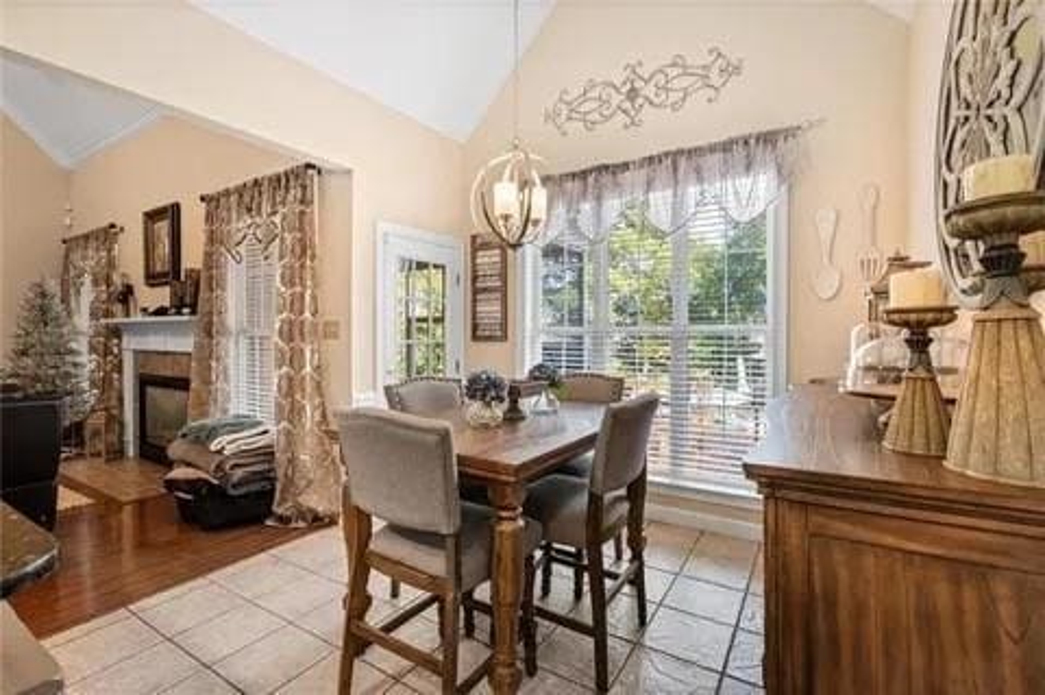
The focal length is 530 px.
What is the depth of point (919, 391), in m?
1.015
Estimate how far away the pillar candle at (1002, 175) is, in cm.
82.9
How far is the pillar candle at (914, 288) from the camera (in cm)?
105.5
